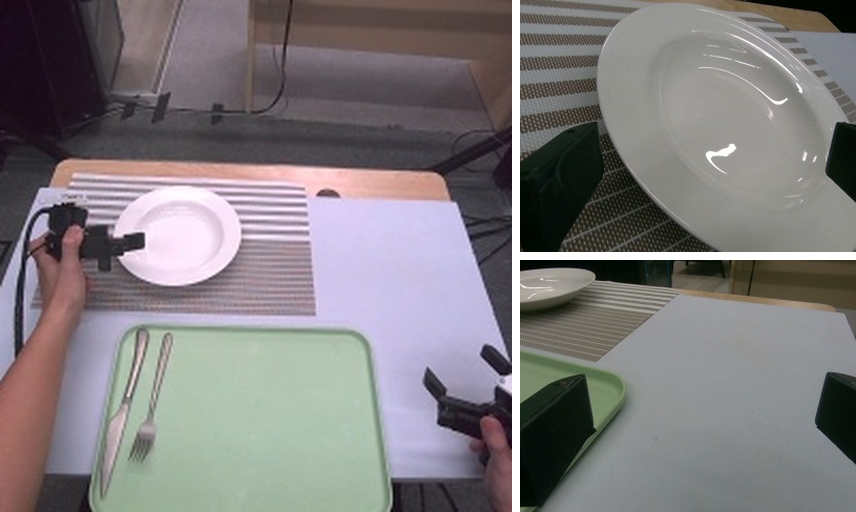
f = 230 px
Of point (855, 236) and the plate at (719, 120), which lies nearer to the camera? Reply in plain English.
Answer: Should be point (855, 236).
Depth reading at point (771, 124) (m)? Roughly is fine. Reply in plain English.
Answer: Roughly 0.20 meters from the viewpoint.
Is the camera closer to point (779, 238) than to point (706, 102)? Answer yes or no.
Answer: Yes
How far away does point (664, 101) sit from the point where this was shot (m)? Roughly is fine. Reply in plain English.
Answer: I'd say 0.16 meters.
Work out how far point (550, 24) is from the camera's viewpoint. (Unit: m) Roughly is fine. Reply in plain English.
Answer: About 0.17 meters.
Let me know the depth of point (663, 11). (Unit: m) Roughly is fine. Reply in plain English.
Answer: Somewhere near 0.18 meters.
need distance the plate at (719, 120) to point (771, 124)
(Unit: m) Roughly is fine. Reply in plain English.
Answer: 0.05 meters
